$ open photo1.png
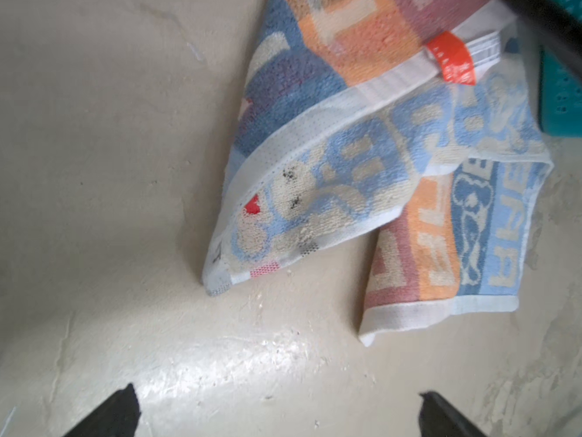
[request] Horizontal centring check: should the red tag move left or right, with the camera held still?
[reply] Left
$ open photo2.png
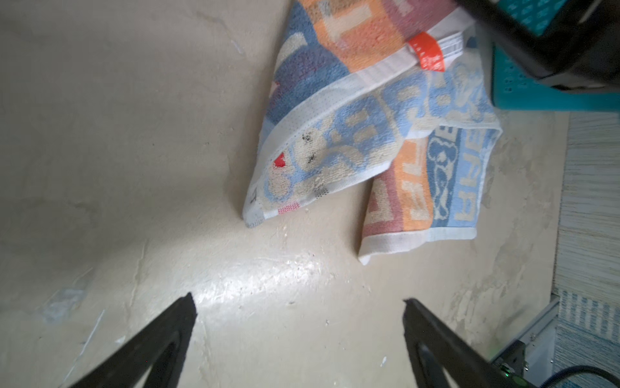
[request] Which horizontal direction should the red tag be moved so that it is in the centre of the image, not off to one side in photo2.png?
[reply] Left
